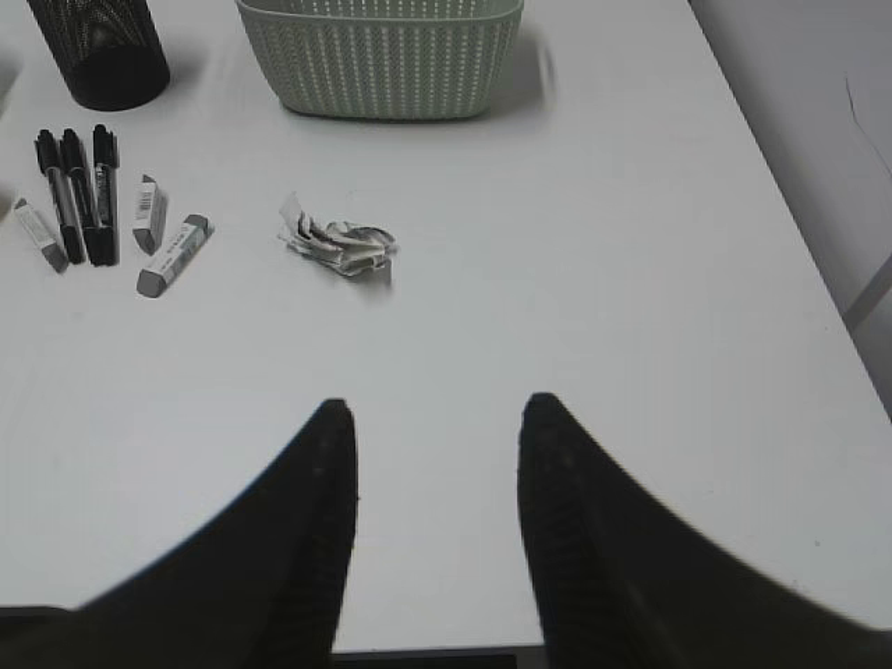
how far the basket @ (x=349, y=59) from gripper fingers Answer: 40.9 cm.
